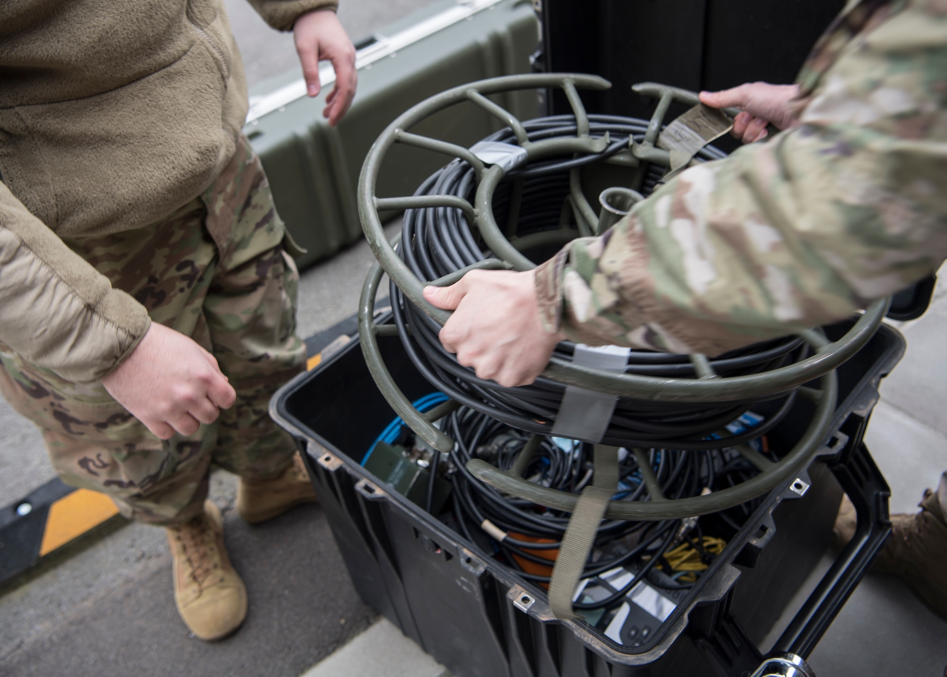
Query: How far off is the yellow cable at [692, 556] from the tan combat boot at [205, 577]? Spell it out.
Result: twenty-five inches
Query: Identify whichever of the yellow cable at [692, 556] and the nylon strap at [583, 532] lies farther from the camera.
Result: the yellow cable
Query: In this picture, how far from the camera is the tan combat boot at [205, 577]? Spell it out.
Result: forty-eight inches
